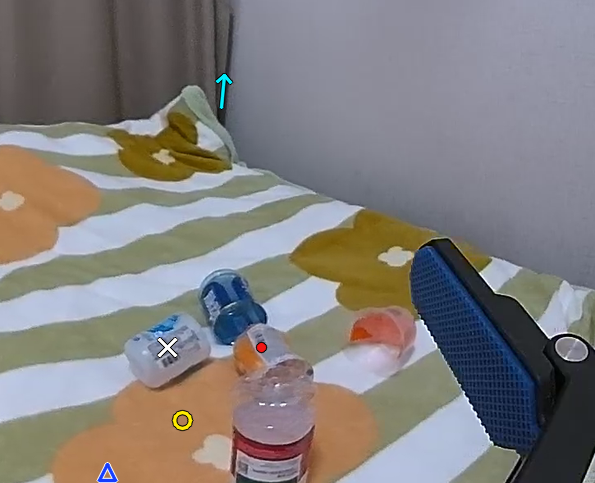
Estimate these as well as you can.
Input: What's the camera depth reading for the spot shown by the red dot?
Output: 49.3 cm
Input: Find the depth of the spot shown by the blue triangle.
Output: 40.9 cm
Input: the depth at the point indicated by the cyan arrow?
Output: 121.5 cm
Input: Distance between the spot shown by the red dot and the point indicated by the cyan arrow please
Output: 89.9 cm
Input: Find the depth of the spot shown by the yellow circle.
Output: 48.2 cm
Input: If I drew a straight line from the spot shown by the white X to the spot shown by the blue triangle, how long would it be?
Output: 14.8 cm
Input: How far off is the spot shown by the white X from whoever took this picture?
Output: 50.6 cm
